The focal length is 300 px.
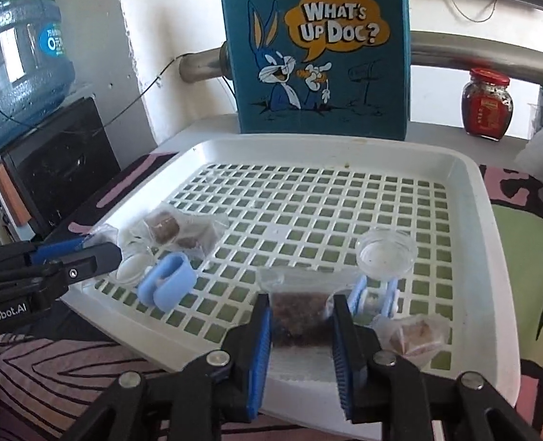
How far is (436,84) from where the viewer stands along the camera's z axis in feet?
3.88

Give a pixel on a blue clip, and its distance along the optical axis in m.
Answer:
[171, 279], 0.177 m

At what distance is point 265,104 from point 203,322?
34.7 centimetres

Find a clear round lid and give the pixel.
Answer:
(386, 255)

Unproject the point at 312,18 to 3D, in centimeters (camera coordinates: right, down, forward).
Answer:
(4.7, -27.2, 32.5)

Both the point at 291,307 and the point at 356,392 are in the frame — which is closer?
the point at 356,392

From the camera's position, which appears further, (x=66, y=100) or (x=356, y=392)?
(x=66, y=100)

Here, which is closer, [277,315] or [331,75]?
[277,315]

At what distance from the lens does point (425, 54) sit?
0.35m

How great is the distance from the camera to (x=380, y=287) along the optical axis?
0.544ft

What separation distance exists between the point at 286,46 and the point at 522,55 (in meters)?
0.37

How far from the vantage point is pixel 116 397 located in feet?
0.20

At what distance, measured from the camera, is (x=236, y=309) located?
0.17 meters

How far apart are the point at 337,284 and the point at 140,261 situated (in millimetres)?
167

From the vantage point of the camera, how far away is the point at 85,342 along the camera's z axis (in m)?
0.18

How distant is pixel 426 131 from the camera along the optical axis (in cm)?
37.3

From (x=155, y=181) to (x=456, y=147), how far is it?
37.3 centimetres

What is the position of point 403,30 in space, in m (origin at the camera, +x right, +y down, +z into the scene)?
(0.151, -0.231, 0.272)

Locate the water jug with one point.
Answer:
(4, 42)

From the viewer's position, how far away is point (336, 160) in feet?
0.94
